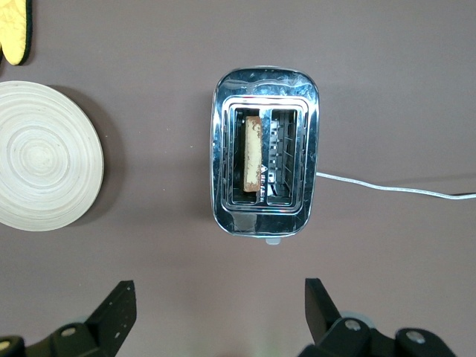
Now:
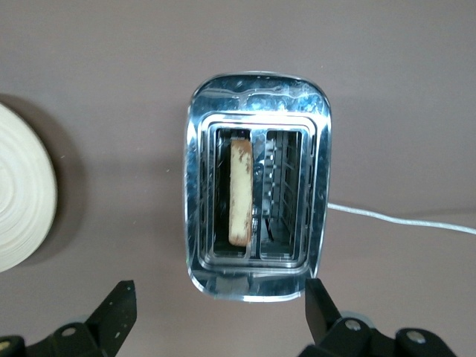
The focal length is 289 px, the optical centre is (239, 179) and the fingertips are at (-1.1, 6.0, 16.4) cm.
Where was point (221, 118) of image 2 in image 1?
[238, 100]
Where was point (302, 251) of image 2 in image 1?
[298, 199]
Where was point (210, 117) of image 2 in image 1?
[230, 100]
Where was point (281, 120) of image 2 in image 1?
[282, 101]
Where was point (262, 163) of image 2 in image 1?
[268, 133]
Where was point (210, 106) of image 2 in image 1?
[231, 92]
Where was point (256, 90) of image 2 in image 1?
[264, 80]
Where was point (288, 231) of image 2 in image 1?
[288, 189]
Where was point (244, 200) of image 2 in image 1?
[256, 156]
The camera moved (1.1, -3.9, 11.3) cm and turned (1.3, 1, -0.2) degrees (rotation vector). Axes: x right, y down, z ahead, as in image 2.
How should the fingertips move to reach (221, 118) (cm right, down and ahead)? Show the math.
Same point in image 1: (238, 100)
Lens distortion: small, but there's too little parallax to triangulate reliably
Depth ≈ 29.0 cm
Right of the camera = (x − centre x) × depth / focal length = (221 − 239) × 29.0 / 289 = -1.8 cm
Down from the camera = (y − centre y) × depth / focal length = (118 − 179) × 29.0 / 289 = -6.1 cm
From the fingertips = (right, down, depth) − fingertips = (-1.8, -6.1, 29.0) − (-1.1, 6.0, 16.4) = (-0.7, -12.1, 12.6) cm
If I closed now, would that point be between the fingertips? no
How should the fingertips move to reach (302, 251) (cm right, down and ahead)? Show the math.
Same point in image 1: (298, 199)
Lens distortion: small
Without the rotation = (298, 199) rotated by (-1.3, -1, 0.2) degrees = (293, 206)
Parallax in y = 206 − 251 = -45 px
Pixels from centre = 206 − 179 = 27 px
Depth = (focal length × move down − pixels from centre × move ahead) / parallax = (289 × (-3.9) − 27 × 11.3) / (-45) = (-1127.1 − 305.1) / (-45) = -1432.2 / (-45) = 31.8 cm
Right of the camera = (x − centre x) × depth / focal length = (302 − 239) × 31.8 / 289 = 6.9 cm
Down from the camera = (y − centre y) × depth / focal length = (251 − 179) × 31.8 / 289 = 7.9 cm
From the fingertips = (right, down, depth) − fingertips = (6.9, 7.9, 31.8) − (-1.1, 6.0, 16.4) = (8.0, 1.9, 15.4) cm
If I closed now, would that point be between the fingertips? no
